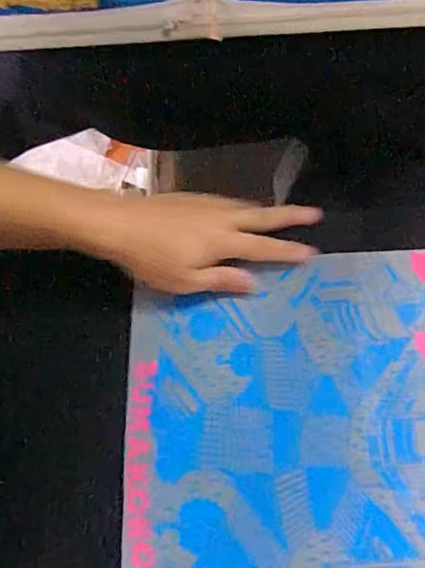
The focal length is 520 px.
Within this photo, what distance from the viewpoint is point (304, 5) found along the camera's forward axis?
38.2 cm

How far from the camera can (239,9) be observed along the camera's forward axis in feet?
1.27

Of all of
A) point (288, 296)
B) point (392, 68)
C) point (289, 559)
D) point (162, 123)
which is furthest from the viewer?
point (162, 123)

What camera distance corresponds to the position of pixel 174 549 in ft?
1.32

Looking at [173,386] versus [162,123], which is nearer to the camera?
[173,386]

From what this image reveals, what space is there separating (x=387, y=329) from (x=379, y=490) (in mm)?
118

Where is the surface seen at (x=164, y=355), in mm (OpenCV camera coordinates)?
(-36, 51, 433)

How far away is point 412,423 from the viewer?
1.348 feet

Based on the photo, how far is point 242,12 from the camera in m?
0.39

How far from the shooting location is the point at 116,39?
420 mm

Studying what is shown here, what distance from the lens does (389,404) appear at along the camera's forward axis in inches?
16.34

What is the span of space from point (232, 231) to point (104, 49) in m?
0.23

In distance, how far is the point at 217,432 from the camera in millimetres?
418

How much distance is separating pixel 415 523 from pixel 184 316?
22.6 centimetres

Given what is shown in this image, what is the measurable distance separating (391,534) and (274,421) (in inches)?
4.37

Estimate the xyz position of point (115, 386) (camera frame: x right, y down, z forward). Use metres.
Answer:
(-0.073, 0.074, 0.433)

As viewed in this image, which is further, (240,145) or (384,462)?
(240,145)

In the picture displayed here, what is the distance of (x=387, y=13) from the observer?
395mm

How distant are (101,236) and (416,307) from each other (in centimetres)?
26.6

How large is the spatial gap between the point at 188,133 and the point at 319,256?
0.753 ft

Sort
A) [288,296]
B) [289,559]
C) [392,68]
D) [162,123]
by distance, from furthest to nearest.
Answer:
1. [162,123]
2. [392,68]
3. [288,296]
4. [289,559]

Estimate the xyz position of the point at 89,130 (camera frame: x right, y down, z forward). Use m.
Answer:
(-0.136, -0.175, 0.572)

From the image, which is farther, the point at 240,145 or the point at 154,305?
the point at 240,145
